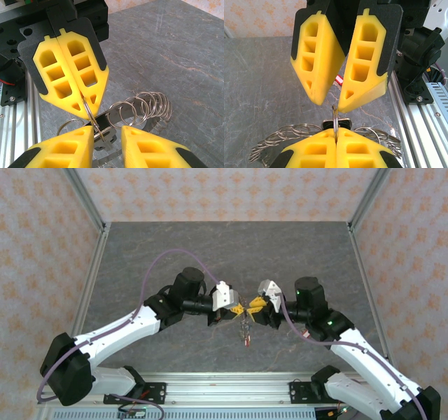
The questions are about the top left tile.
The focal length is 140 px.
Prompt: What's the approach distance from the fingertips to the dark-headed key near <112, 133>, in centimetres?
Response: 1.6

